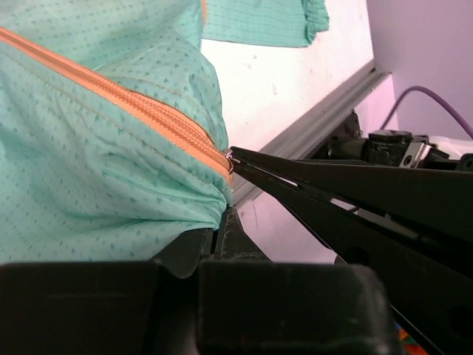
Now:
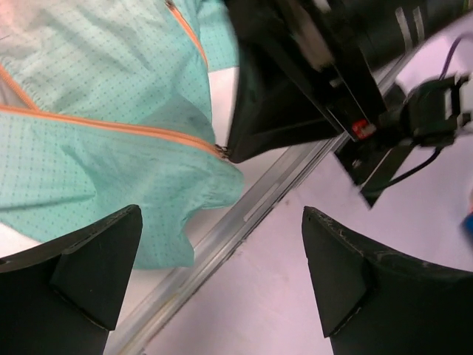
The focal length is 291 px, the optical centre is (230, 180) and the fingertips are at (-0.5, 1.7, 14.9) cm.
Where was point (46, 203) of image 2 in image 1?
out of view
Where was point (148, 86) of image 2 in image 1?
[126, 22]
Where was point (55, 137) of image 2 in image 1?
out of view
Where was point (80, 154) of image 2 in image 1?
out of view
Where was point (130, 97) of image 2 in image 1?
[95, 27]
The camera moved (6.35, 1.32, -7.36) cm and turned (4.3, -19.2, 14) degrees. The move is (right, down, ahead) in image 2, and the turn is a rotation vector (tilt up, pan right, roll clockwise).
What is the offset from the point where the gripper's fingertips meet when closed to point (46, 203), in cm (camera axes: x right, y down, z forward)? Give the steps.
Same point in image 1: out of view, so can't triangulate
Depth by eye ≈ 28.4 cm
Right of the camera ≈ -18.2 cm
Down from the camera ≈ 2.2 cm
From the fingertips = (right, down, depth) − fingertips = (-18.2, 2.2, 28.4) − (-0.5, 1.7, 14.9) = (-17.7, 0.5, 13.5) cm
Would the fingertips close on that exact spot? no
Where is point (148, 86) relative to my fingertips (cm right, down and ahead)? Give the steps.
Same point in image 1: (126, 22)
Lens distortion: small
Corrected for the turn = (126, 22) rotated by (-4.3, 19.2, -14) degrees = (200, 75)
Shift in x = 200 − 148 = 52 px
Pixels from centre = 200 − 230 = -30 px
Depth = (focal length × move right − pixels from centre × move ahead) ÷ shift = (291 × 6.35 − (-30) × (-7.36)) ÷ 52 = (1847.85 − 220.8) ÷ 52 = 1627.05 ÷ 52 = 31.3 cm
Right of the camera = (x − centre x) × depth ÷ focal length = (148 − 230) × 31.3 ÷ 291 = -8.8 cm
Down from the camera = (y − centre y) × depth ÷ focal length = (86 − 180) × 31.3 ÷ 291 = -10.1 cm
From the fingertips = (right, down, depth) − fingertips = (-8.8, -10.1, 31.3) − (-0.5, 1.7, 14.9) = (-8.3, -11.8, 16.4) cm
Would the fingertips close on that exact spot? no
